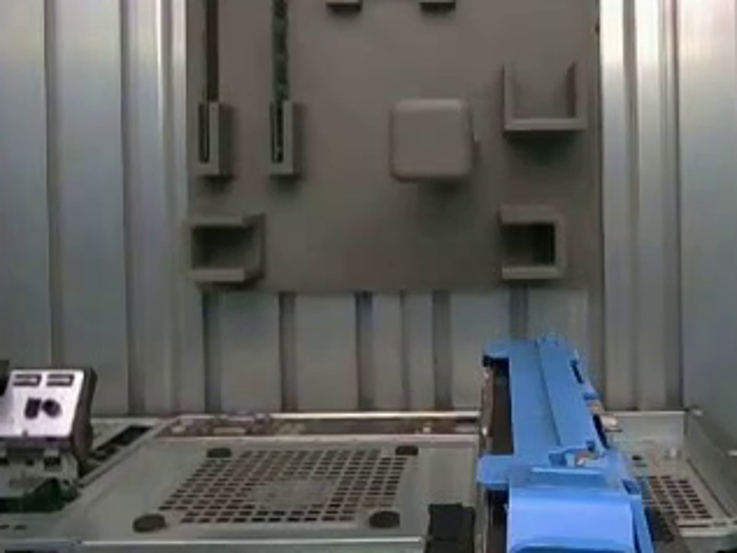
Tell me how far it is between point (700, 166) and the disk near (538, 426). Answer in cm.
32.4 cm
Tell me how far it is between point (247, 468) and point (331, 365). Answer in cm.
10.0 cm
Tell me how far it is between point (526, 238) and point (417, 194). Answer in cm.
6.2 cm
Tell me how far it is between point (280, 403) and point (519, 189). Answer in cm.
16.5 cm
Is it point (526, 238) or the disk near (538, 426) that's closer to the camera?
the disk near (538, 426)
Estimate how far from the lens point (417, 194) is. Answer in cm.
46.7 cm
